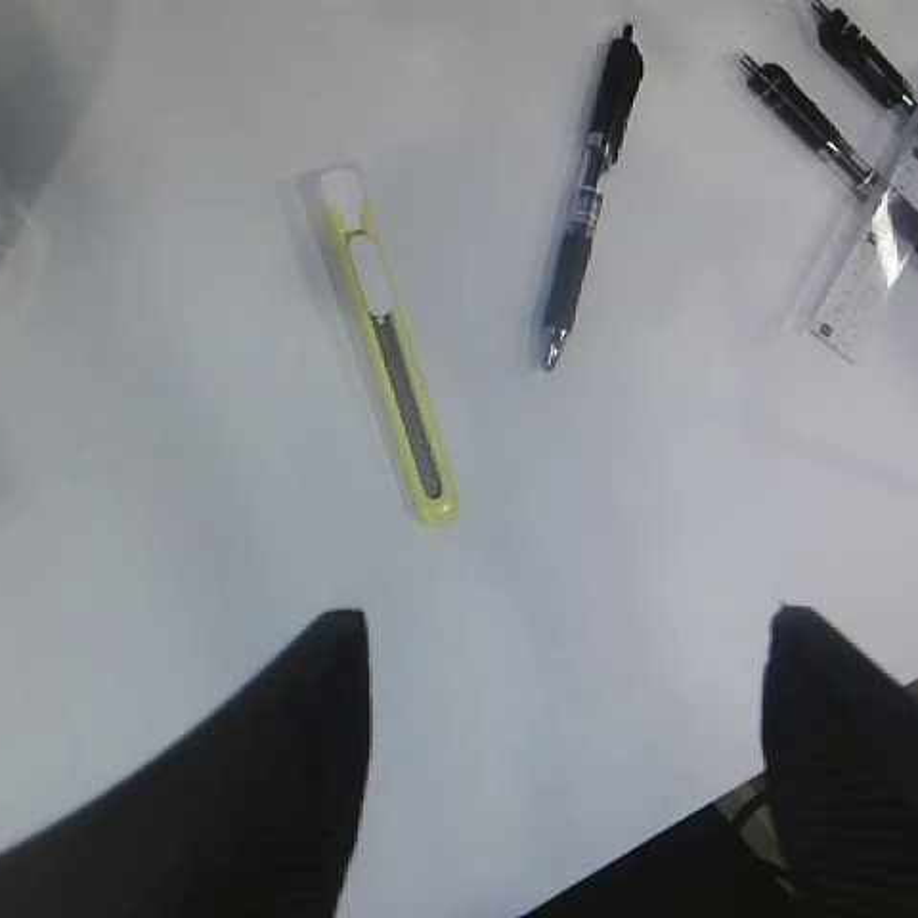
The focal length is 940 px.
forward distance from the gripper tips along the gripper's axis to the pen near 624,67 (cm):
30.1
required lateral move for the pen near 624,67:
right
